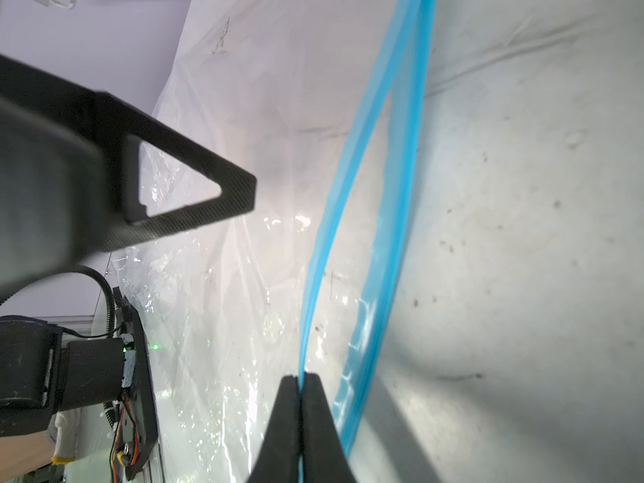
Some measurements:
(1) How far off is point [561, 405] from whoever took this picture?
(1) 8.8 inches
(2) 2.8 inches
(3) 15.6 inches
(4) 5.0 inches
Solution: (2) 2.8 inches
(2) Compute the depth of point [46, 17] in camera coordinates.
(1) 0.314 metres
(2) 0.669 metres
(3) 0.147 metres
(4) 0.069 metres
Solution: (1) 0.314 metres
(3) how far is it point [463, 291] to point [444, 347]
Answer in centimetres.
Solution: 1.7 centimetres
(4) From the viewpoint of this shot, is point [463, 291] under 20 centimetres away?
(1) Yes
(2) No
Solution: (1) Yes
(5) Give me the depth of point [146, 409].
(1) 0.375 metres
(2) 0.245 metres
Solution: (2) 0.245 metres
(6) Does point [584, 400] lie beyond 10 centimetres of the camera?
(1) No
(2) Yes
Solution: (1) No
